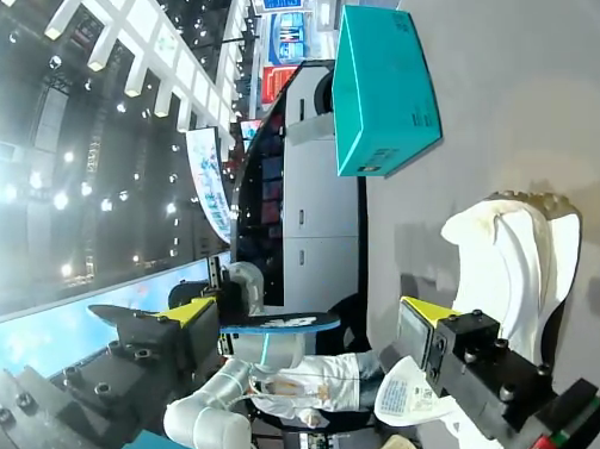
depth check: pixel column 181, row 119 vs pixel column 518, row 292, which is farther
Tell me briefly. Pixel column 181, row 119 is deeper.
Tell me which of pixel column 394, row 238 and pixel column 288, row 82 is more distant from the lens. Tell me briefly. That's pixel column 288, row 82.
Need the farther of pixel column 328, row 74 and pixel column 472, row 251 from the camera. Tell me briefly. The more distant is pixel column 328, row 74.
What distance is there between pixel column 288, row 82 and pixel column 472, row 251? Measure in centimeters. Tell me briefly. Straight line: 308.0 cm.
Please give distance of pixel column 518, row 292 from pixel column 328, row 74. Measure in centimeters. Tell me briefly. My estimate is 315.9 cm.
How far off is pixel column 389, row 419 from whoever took this picture? Measure in centimeters. Tell me briefly. Close to 14.2 cm.
what is distance between pixel column 389, row 419 and pixel column 394, row 238
Measure in centimeters. Tell me briefly. Just about 54.6 cm.
